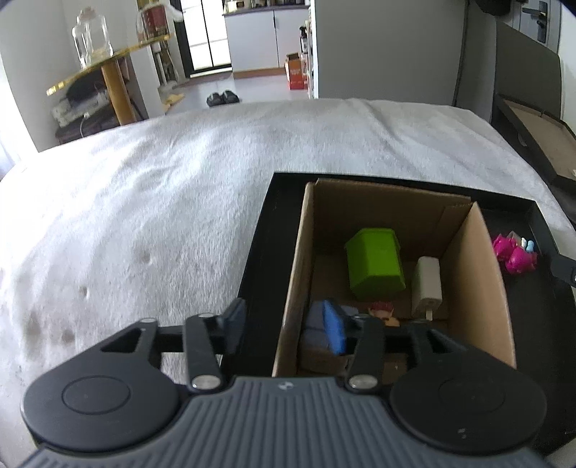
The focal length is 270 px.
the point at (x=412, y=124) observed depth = 49.0 cm.
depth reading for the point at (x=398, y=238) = 23.2 cm.
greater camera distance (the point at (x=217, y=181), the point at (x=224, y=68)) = The point at (x=224, y=68).
